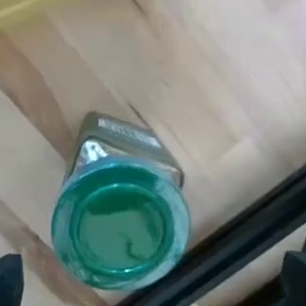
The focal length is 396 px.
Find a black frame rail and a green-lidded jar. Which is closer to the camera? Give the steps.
Black frame rail: pixel (249, 257), depth: about 23.7 cm
Green-lidded jar: pixel (118, 227), depth: about 13.1 cm
Compare the depths: 13.1 < 23.7
Closer to the camera: green-lidded jar
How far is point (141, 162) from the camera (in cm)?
12.8
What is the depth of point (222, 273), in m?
0.241
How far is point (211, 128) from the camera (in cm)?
22.7
